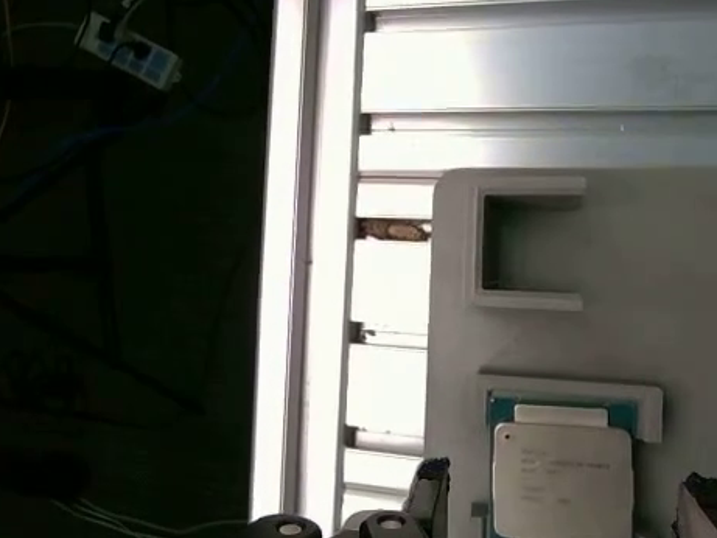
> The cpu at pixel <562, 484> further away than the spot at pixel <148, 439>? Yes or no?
no
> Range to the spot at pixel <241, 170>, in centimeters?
About 107.4 cm from the camera.
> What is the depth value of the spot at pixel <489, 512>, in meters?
About 0.207 m from the camera.
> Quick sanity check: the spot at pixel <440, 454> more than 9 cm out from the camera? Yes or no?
yes
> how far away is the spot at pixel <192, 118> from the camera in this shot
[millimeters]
Roughly 1095 mm from the viewpoint.
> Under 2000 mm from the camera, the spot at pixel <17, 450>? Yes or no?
yes
